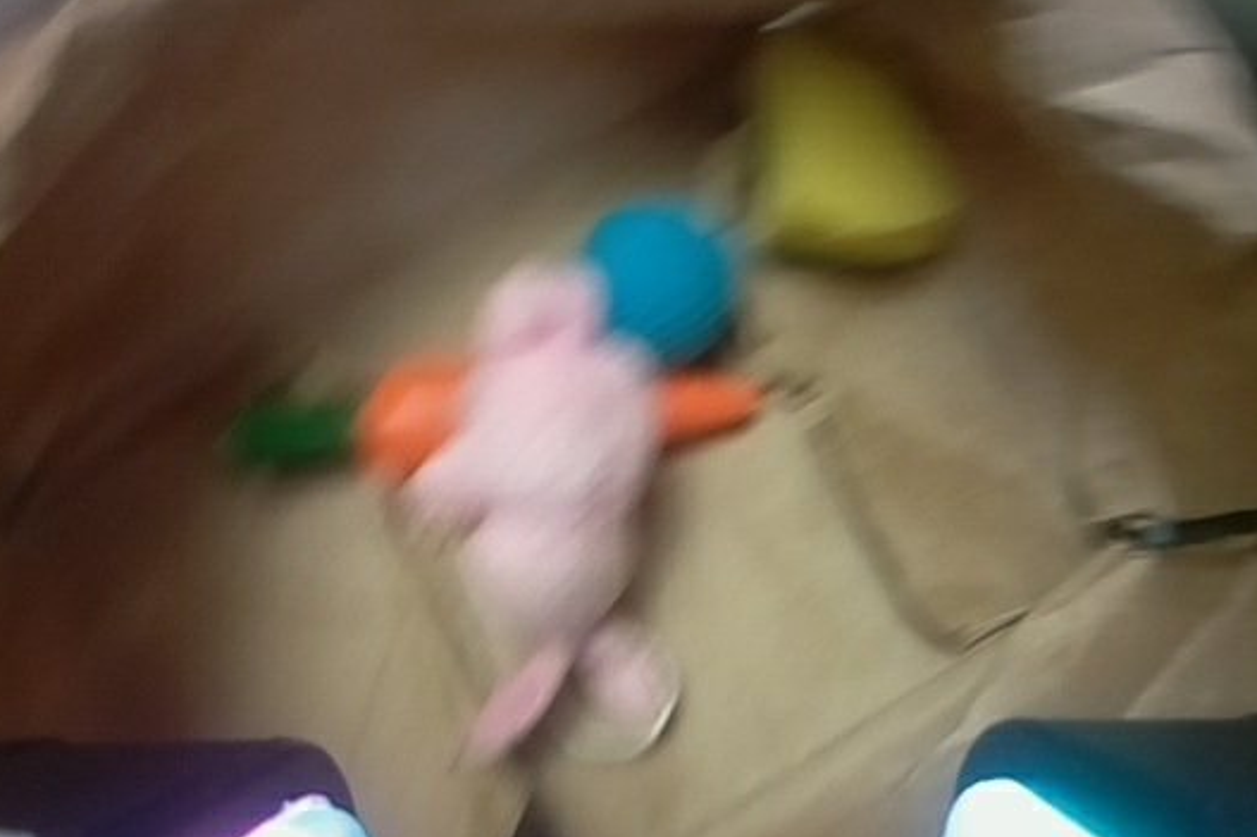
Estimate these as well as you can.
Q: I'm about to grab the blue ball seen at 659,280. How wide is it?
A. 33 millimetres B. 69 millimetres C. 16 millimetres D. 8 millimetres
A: A
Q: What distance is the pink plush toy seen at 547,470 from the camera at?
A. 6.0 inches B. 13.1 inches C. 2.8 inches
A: A
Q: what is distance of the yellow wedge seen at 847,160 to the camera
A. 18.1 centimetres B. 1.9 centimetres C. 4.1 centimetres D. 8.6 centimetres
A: A
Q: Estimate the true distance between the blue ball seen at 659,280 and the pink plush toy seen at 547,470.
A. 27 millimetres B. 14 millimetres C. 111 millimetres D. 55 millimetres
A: D
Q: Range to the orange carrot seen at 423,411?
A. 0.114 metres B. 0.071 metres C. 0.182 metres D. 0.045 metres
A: C
